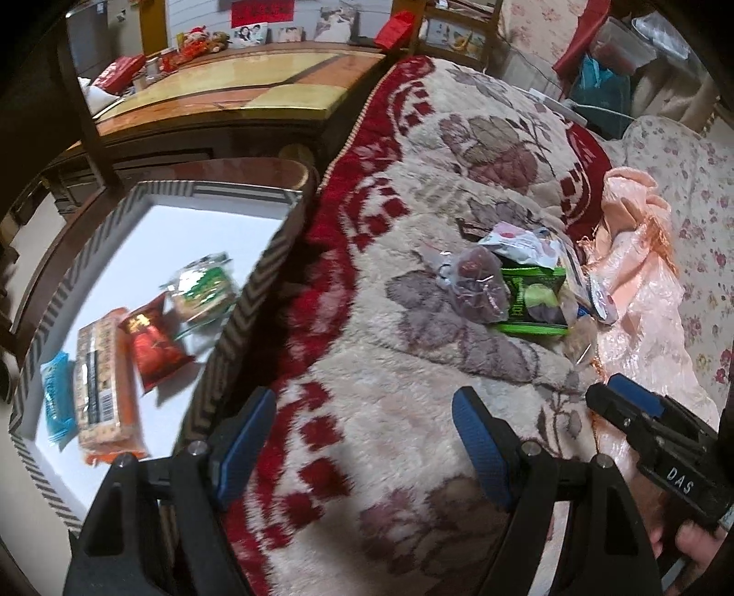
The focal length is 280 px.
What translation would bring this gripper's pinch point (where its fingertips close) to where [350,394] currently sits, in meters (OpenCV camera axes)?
(-0.009, 0.020, 0.061)

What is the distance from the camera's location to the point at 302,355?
8.06 inches

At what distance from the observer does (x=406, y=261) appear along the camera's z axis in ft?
0.821

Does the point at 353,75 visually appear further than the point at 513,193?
Yes

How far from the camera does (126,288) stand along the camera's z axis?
7.78 inches

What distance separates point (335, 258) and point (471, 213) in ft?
0.576

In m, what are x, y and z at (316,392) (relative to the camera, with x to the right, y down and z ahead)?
(-0.033, 0.054, 0.191)

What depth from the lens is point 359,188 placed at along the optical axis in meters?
0.304

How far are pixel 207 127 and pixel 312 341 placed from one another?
550 millimetres

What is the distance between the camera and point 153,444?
0.141 metres

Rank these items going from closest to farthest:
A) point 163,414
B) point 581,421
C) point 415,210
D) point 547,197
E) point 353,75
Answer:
point 163,414, point 581,421, point 415,210, point 547,197, point 353,75

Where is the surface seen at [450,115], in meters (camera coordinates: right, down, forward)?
(0.135, -0.310, 0.340)

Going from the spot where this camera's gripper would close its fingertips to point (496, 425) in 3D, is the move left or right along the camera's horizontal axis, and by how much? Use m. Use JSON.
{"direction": "right", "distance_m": 0.045}

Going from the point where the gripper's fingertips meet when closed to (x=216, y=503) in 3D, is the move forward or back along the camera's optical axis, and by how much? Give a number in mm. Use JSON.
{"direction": "back", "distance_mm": 75}

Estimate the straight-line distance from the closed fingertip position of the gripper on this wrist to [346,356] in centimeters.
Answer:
7.5

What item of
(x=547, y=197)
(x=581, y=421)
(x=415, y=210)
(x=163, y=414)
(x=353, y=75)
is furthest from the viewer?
(x=353, y=75)

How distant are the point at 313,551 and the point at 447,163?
47.3 cm

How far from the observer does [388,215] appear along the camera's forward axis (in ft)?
0.907

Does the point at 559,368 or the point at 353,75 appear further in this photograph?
the point at 353,75

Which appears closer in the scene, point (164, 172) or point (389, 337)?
point (389, 337)

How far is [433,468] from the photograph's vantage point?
0.167 metres

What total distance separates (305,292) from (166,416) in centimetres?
14.7

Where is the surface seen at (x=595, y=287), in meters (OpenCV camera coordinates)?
(0.276, -0.033, 0.248)

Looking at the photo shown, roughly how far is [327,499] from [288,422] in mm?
60

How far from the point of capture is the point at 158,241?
0.745 ft

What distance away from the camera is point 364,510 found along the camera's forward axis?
0.151 metres

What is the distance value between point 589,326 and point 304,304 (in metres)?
0.272
